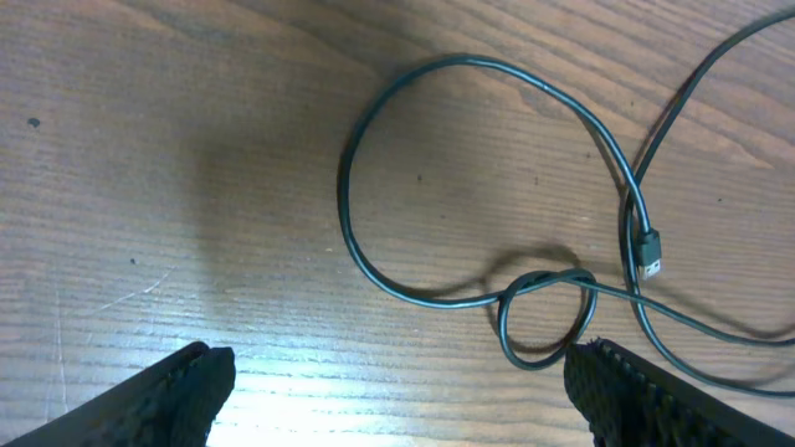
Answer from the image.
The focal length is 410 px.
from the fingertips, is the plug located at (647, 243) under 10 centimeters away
no
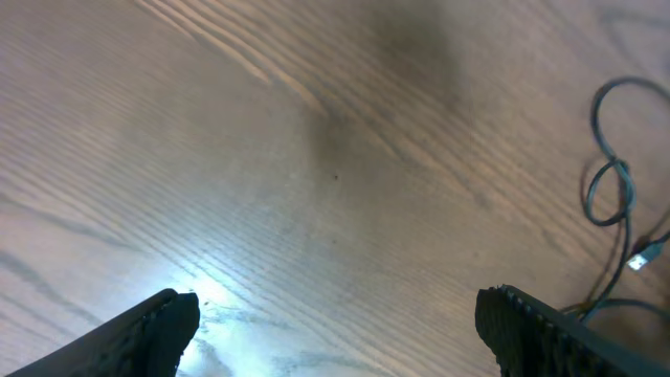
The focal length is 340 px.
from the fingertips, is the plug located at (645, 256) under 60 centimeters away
yes
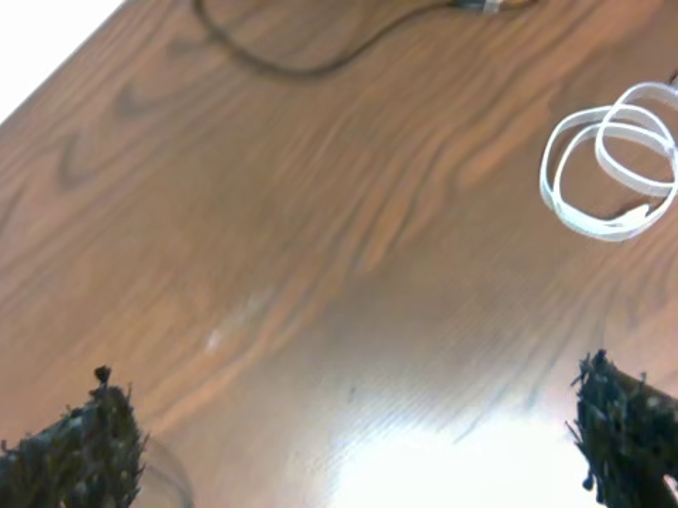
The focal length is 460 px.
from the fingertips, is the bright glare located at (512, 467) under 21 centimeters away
no
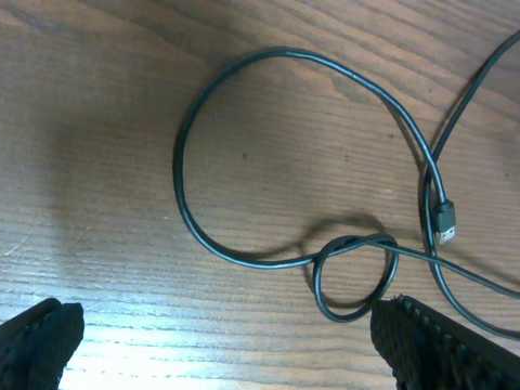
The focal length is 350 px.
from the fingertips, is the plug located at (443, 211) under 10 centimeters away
no
